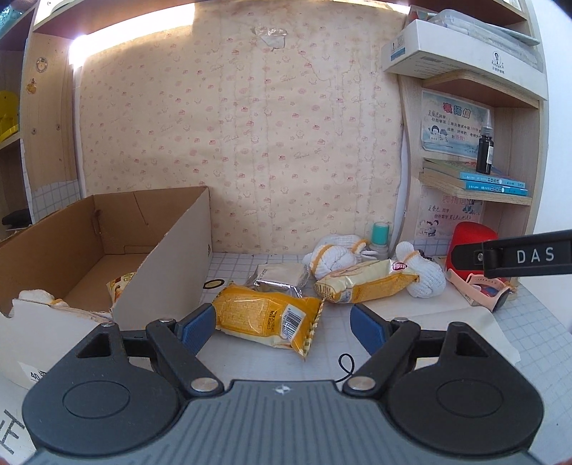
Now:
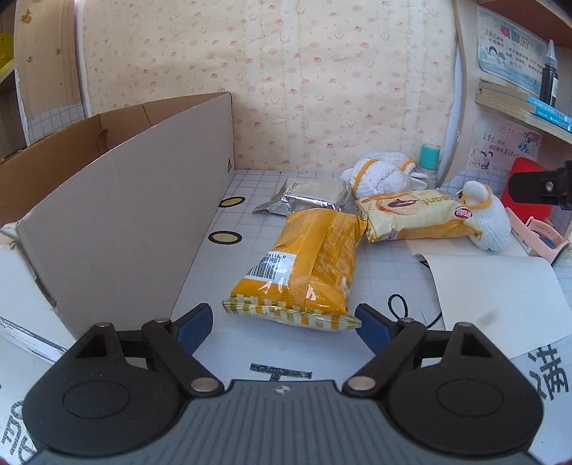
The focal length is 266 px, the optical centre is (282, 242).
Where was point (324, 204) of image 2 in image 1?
[288, 287]
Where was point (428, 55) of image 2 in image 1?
[376, 144]
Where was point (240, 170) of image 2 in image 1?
[218, 254]
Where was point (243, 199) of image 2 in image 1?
[223, 281]
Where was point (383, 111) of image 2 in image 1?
[338, 198]
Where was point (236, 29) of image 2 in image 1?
[215, 129]
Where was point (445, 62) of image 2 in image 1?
[392, 148]
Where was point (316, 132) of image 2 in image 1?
[282, 220]
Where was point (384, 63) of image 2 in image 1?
[338, 157]
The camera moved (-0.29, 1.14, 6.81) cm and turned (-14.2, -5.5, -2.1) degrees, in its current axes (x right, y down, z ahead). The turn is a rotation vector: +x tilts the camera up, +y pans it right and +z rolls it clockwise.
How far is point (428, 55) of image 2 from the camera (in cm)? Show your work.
Same point in image 1: (376, 144)
Lens distortion: too large to triangulate
Depth ~ 23.8 cm
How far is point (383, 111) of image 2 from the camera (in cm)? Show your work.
Same point in image 1: (338, 198)
Lens distortion: too large to triangulate
Depth ~ 30.3 cm
